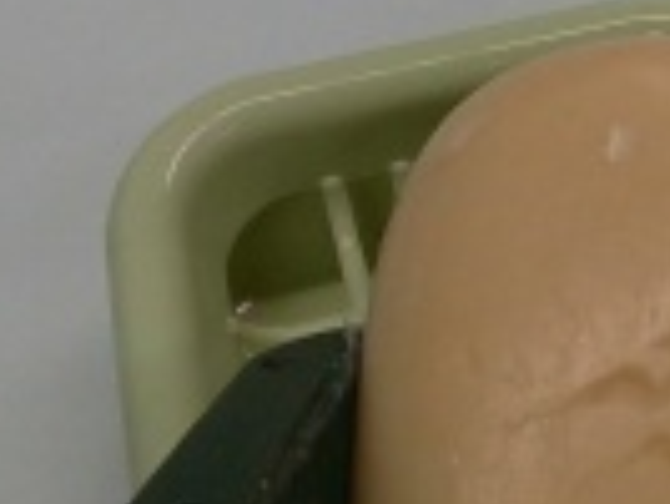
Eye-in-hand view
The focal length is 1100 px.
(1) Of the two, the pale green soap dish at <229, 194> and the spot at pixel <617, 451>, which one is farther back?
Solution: pale green soap dish at <229, 194>
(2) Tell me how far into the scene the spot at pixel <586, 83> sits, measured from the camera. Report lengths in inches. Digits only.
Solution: 3.6
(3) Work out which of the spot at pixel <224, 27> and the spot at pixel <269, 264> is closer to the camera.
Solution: spot at pixel <269, 264>
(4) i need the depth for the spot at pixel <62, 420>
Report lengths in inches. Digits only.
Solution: 6.1
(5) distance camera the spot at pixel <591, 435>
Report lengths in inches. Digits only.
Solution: 3.0
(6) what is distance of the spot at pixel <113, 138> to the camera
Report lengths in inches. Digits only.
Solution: 7.0
